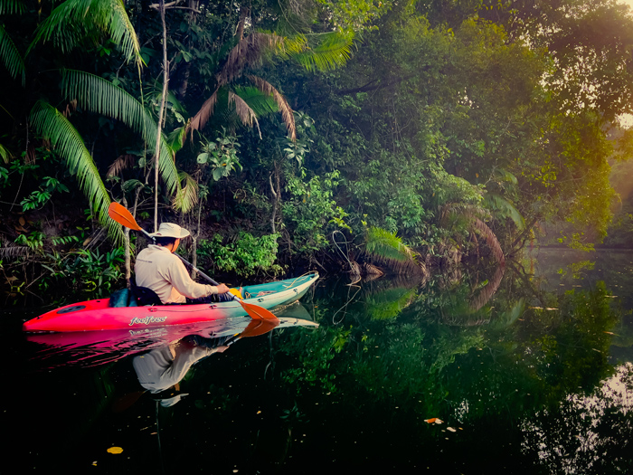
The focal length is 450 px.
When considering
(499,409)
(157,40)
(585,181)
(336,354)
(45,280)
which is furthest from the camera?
(585,181)

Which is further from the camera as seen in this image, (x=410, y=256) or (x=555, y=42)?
(x=555, y=42)

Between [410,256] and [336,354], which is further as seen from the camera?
[410,256]

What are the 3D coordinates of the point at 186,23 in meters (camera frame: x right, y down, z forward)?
(-2.57, -4.23, 8.89)

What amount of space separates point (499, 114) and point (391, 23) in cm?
475

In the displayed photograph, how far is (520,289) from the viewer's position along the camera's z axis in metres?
10.4

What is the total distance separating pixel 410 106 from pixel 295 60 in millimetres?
5019

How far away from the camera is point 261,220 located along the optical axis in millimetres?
10773

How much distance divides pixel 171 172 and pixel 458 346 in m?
5.32

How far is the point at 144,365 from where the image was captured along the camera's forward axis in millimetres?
4062

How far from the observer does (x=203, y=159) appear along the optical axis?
8.50 meters

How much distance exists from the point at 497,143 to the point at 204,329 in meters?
12.7

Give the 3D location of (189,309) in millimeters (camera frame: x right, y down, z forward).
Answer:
(-1552, 884, 5484)

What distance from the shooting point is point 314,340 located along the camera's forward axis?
17.5ft

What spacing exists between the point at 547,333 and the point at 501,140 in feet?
34.9

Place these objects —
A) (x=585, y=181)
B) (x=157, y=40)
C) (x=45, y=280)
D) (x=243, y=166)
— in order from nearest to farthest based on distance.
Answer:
1. (x=45, y=280)
2. (x=157, y=40)
3. (x=243, y=166)
4. (x=585, y=181)

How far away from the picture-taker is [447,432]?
2.98 m

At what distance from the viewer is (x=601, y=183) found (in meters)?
16.1

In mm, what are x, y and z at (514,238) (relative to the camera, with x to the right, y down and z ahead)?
(7674, 35, 17438)

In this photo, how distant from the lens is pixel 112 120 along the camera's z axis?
26.4 feet

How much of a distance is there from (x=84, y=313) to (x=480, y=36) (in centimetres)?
1297

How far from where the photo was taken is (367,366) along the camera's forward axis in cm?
444

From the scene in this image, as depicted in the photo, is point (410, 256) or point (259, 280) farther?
point (410, 256)
